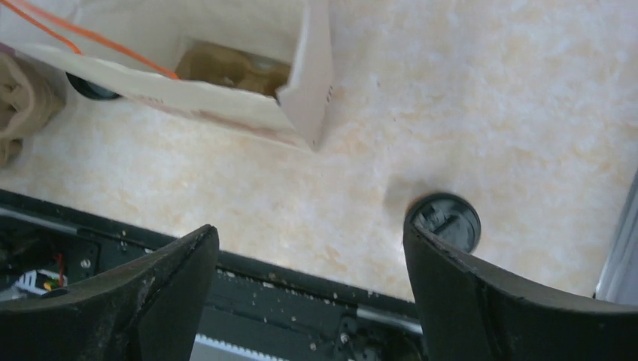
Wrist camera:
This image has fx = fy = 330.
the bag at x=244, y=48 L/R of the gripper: Left
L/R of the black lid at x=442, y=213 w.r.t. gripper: Right
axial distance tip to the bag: 37.0 centimetres
